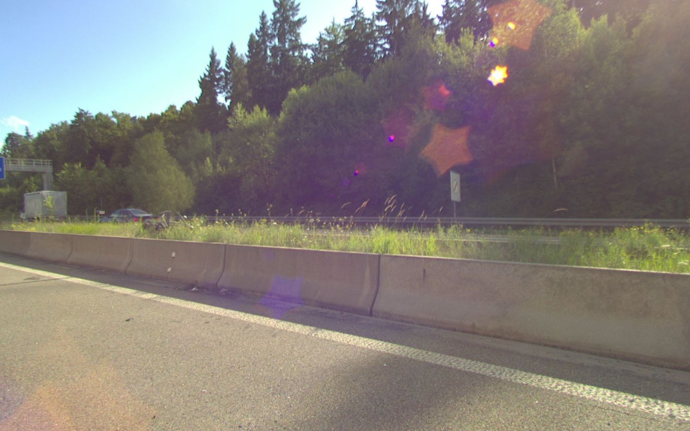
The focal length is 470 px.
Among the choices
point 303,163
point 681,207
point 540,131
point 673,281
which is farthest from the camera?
point 303,163

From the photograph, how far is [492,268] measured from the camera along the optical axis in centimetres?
573

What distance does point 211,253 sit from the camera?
9.06 metres

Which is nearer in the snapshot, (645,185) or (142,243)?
(142,243)

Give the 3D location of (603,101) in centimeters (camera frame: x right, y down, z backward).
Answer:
(1240, -537, -2346)

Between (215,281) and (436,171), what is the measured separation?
25627mm

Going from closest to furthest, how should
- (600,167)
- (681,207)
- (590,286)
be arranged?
(590,286) < (681,207) < (600,167)

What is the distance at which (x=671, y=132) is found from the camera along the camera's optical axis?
2183 centimetres

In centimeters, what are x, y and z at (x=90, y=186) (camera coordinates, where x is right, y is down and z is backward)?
(-3497, -387, -6217)

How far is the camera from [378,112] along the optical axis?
30.1 metres

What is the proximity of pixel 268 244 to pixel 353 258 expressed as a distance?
2304 millimetres

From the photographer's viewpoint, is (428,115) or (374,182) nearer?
(428,115)

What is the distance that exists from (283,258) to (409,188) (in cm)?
2324

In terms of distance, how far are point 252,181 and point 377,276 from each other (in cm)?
3392

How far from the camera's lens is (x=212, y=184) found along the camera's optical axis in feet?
136

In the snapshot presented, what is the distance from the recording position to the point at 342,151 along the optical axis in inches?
1277

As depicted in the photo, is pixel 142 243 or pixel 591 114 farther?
pixel 591 114

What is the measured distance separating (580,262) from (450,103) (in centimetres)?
2389

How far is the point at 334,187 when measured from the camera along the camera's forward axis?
3287 centimetres

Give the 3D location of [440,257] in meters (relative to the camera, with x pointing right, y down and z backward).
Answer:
(1.21, 0.51, -6.10)

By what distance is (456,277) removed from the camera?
600 centimetres

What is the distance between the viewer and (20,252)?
15.3m

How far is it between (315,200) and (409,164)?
31.5 feet
